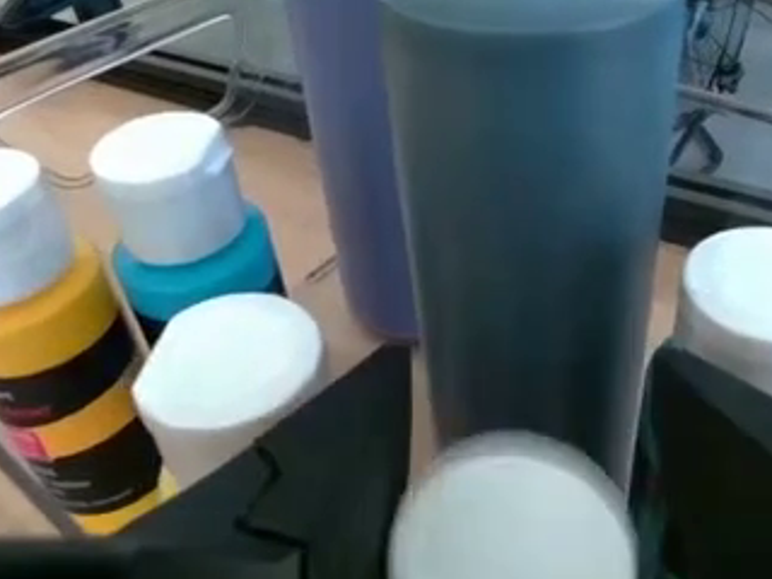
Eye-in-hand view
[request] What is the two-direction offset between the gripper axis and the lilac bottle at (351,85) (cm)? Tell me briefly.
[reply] Move 3.9 centimeters to the left and 2.5 centimeters up.
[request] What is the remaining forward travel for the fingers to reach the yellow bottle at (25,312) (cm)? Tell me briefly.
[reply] About 4.5 centimeters.
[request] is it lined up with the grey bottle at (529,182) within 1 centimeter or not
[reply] no
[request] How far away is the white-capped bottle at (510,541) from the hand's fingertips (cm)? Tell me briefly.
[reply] Something like 2.8 centimeters.
